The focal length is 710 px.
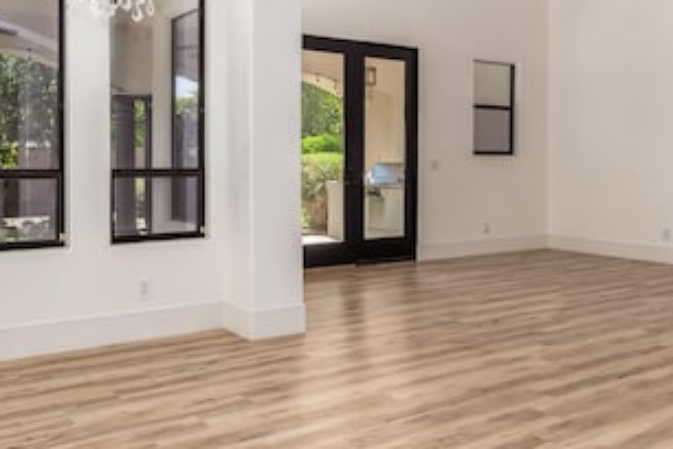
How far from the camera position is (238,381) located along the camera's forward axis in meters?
4.01

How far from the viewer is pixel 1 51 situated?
13.4 ft

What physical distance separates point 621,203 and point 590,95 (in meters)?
1.33

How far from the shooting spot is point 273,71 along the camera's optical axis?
4818mm

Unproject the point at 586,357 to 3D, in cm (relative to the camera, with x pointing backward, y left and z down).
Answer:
(-478, -148, 78)

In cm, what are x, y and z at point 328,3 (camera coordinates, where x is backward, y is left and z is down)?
(-727, 9, -229)

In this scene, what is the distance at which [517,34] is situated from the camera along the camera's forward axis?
903 centimetres

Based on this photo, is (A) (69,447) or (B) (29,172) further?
(B) (29,172)

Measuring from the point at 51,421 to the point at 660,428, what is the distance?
110 inches

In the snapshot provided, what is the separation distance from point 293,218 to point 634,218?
5279 millimetres

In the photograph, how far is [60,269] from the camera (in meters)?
4.36

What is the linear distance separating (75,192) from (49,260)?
0.46 metres

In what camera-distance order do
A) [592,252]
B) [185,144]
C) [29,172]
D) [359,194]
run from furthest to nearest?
[592,252]
[359,194]
[185,144]
[29,172]

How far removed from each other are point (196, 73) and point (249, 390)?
2.26 m

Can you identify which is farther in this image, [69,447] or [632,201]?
[632,201]

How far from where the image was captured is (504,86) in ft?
29.9

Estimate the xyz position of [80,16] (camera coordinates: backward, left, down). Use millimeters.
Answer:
(-4282, 1640, -1330)

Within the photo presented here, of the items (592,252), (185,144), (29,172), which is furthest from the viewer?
(592,252)

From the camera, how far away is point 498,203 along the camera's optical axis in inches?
356

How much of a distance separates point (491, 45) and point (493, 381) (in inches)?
219

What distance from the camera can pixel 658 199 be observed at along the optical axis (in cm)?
867

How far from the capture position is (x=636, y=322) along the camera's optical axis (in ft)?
18.9

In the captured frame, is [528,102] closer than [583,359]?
No
